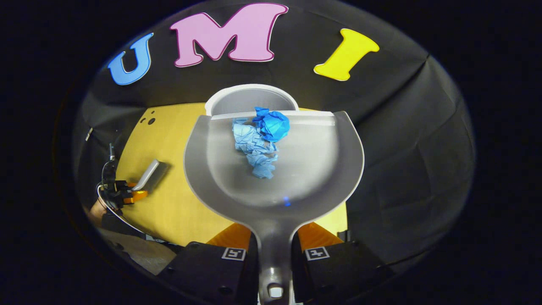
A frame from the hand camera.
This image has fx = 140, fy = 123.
the grey plastic dustpan @ [313, 169] distance from viewpoint:
16 centimeters
the spot at [331, 107] depth beyond the spot at [334, 68]:
23 centimeters
the desktop @ [169, 203] depth (from camera):
35 centimeters
the garbage bin @ [250, 95] distance from the grey plastic dustpan @ [313, 169]:
33 centimeters
the spot at [304, 173] distance from the desktop @ [169, 203]:
47 centimeters
camera range to the spot at [233, 210]:
12 centimeters
measured depth of the garbage bin @ [250, 95]:
37 centimeters
the spot at [304, 173] depth from viewpoint:
16 centimeters
